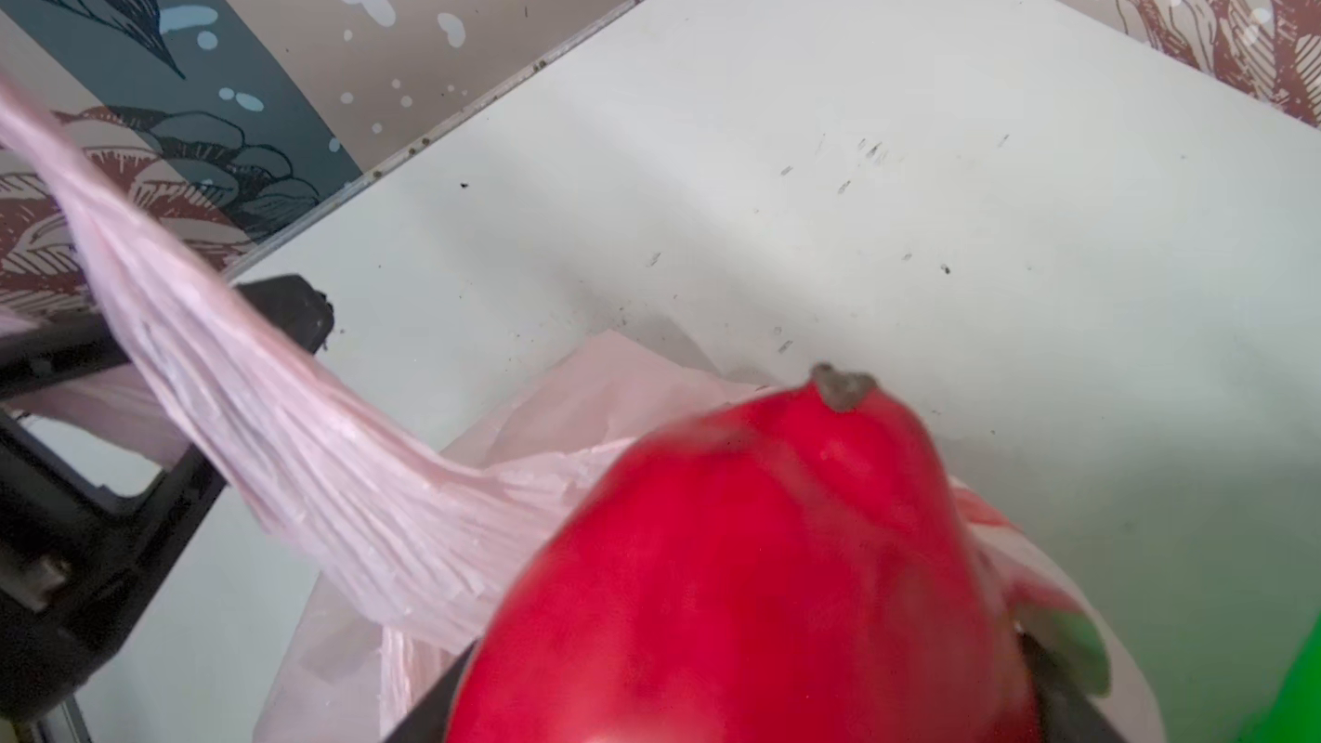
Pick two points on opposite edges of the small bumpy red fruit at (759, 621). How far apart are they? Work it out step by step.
Real size ≈ 5.9 cm
Opposite edges: (493, 621), (1010, 621)
Size in the image = 1010 − 493 = 517 px
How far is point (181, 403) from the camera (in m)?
0.122
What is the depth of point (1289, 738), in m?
0.184
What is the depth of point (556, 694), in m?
0.059
